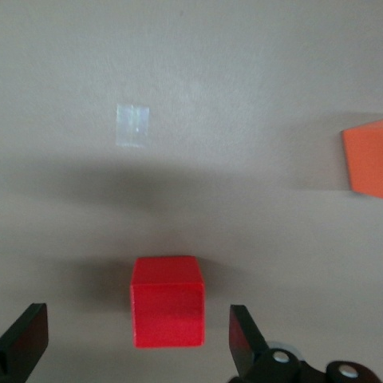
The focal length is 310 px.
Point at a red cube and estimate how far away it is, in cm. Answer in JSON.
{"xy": [168, 302], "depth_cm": 20.1}
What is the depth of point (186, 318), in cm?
20.3
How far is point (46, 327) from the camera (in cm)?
15.1
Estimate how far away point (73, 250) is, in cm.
23.9
